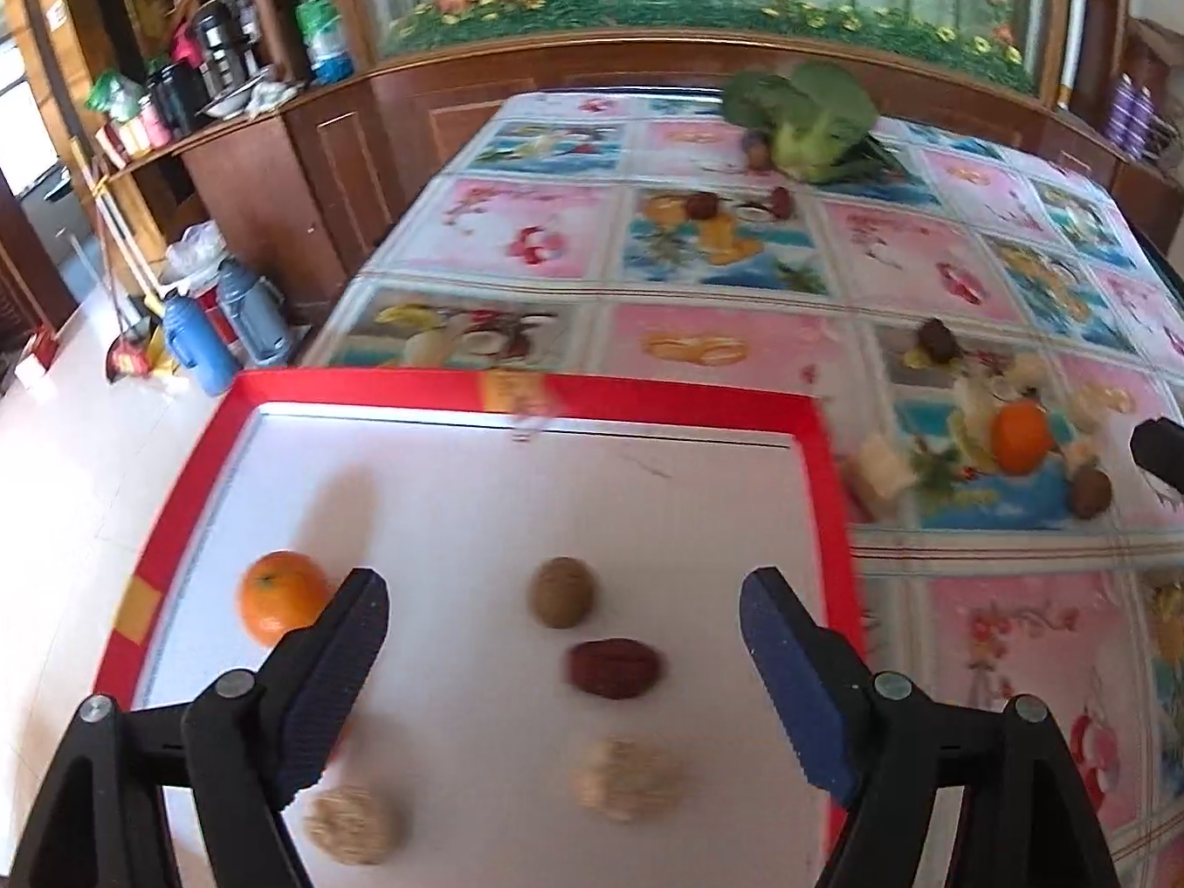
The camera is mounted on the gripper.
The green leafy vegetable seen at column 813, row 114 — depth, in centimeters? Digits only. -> 33.0
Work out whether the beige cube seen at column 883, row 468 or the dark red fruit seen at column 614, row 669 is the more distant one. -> beige cube
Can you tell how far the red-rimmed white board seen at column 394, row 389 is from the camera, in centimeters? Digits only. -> 22.8
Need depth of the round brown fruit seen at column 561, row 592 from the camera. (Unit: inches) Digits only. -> 6.5
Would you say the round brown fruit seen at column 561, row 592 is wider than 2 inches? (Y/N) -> N
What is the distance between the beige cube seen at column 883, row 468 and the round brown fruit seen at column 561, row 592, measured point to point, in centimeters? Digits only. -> 13.0
